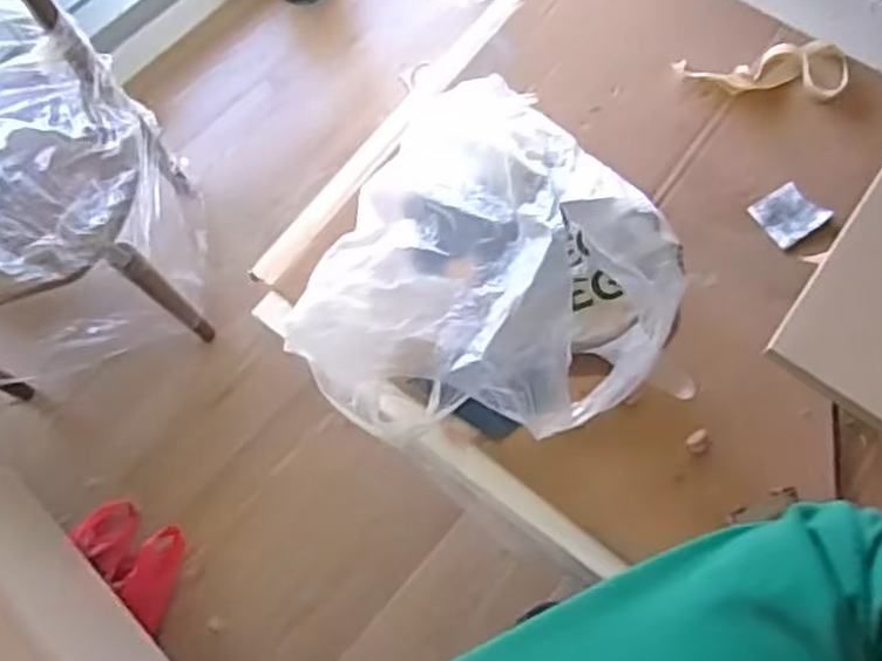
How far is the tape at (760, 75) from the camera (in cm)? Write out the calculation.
Endpoints: (672, 71), (849, 71)
Actual span ≈ 20.0 cm
Span in pixels = 849 - 672 = 177 px
Focal length ≈ 810 px
Distance from the camera = focal length * actual span / span in pixels = 810 * 20.0 / 177 = 91.5 cm
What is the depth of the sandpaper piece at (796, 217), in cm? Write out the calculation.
Endpoints: (777, 248), (831, 210)
Actual span ≈ 6.9 cm
Span in pixels = sqrt((831 - 777)^2 + (248 - 210)^2) = 66 px
Distance from the camera = focal length * actual span / span in pixels = 810 * 6.9 / 66 = 84.7 cm
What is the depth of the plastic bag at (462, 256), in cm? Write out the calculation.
Endpoints: (603, 164), (373, 435)
Actual span ≈ 34.1 cm
Span in pixels = sqrt((603 - 373)^2 + (435 - 164)^2) = 355 px
Distance from the camera = focal length * actual span / span in pixels = 810 * 34.1 / 355 = 77.8 cm
